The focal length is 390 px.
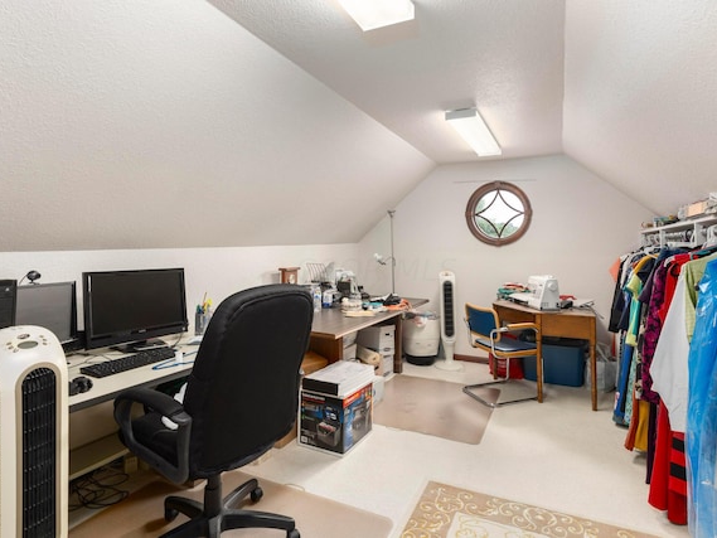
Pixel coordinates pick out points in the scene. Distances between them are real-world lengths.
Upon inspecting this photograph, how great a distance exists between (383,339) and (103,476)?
2353 mm

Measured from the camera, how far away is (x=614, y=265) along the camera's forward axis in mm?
3587

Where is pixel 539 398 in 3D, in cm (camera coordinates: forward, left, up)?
(321, -154, -110)

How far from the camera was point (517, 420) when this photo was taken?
2.90m

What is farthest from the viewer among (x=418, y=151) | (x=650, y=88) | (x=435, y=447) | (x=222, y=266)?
(x=418, y=151)

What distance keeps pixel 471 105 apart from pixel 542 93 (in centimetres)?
44

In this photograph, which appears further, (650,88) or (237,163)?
(237,163)

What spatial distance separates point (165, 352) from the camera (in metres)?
2.13

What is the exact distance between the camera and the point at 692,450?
1280 mm

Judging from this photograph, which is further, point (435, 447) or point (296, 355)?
point (435, 447)

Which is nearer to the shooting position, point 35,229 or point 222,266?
point 35,229

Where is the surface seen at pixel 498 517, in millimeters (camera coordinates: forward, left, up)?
(1852, -682, -1205)

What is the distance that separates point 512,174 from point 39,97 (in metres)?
3.95

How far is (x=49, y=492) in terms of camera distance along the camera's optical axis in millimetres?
1208

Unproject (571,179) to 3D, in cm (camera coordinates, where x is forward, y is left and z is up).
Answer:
(391, -221, 93)

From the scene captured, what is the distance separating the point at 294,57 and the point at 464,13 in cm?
85

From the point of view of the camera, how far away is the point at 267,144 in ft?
7.91

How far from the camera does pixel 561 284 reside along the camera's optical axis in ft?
13.1

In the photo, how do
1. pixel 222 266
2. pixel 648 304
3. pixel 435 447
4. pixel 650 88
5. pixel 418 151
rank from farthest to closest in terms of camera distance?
1. pixel 418 151
2. pixel 222 266
3. pixel 435 447
4. pixel 648 304
5. pixel 650 88

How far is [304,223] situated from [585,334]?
2.62 metres

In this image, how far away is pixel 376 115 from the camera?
2.82 meters

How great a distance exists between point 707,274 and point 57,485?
2230 mm

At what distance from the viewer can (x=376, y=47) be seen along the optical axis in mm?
1874
